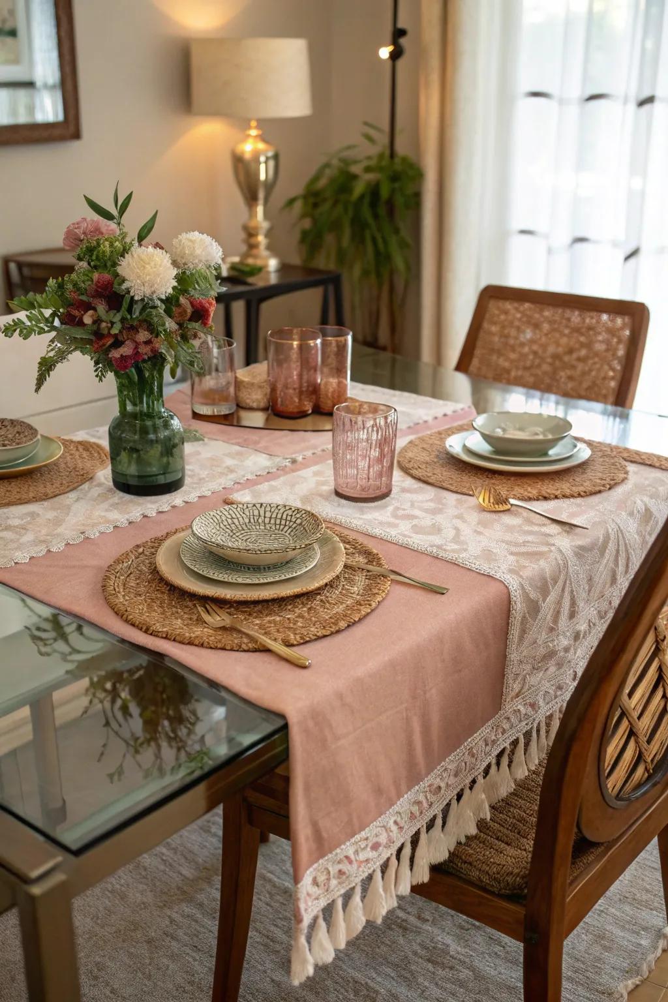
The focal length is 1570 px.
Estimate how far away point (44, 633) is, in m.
2.039
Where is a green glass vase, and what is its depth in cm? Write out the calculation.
Pixel: (145, 434)
Opposite edges: (139, 362), (151, 493)
Size in the image = √((151 - 139)² + (493 - 362)²) = 132 px
Physical size ≈ 20.1 cm
Depth = focal length × physical size / size in the image = 1570 × 20.1 / 132 = 239.1 cm
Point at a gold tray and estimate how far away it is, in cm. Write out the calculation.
Pixel: (269, 421)
Opposite edges: (192, 416), (331, 424)
Size in the image = √((331 - 192)² + (424 - 416)²) = 139 px
Physical size ≈ 24.5 cm
Depth = focal length × physical size / size in the image = 1570 × 24.5 / 139 = 276.7 cm
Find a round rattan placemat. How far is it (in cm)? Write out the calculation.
Pixel: (269, 616)
Opposite edges: (106, 600), (381, 600)
Size in the image = 381 - 106 = 275 px
Physical size ≈ 36.1 cm
Depth = focal length × physical size / size in the image = 1570 × 36.1 / 275 = 206.1 cm
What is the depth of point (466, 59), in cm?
455.4
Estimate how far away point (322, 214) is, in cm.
505.6
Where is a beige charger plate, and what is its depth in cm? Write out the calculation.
Pixel: (247, 592)
Opposite edges: (159, 573), (340, 571)
Size in the image = √((340 - 159)² + (573 - 571)²) = 181 px
Physical size ≈ 24.2 cm
Depth = focal length × physical size / size in the image = 1570 × 24.2 / 181 = 209.9 cm
